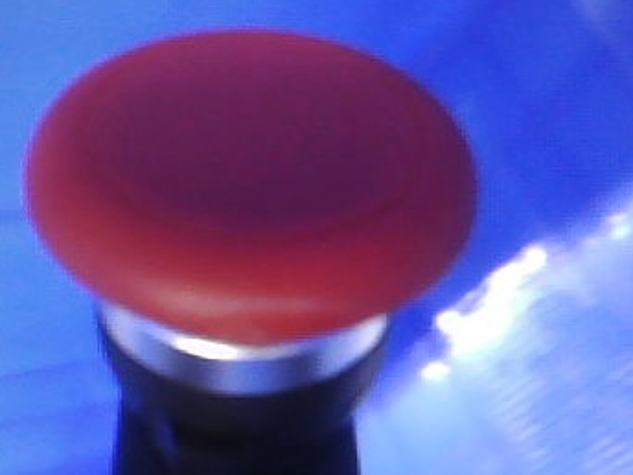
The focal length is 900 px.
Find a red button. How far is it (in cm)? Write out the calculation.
Location: (256, 186)
Endpoints: (26, 186), (473, 186)
Apparent size = 473 - 26 = 447 px
Real size ≈ 3.7 cm
Depth = focal length * real size / apparent size = 900 * 3.7 / 447 = 7.4 cm
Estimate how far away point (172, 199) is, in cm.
7.1
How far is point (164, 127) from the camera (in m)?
0.075
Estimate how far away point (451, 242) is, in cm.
7.2
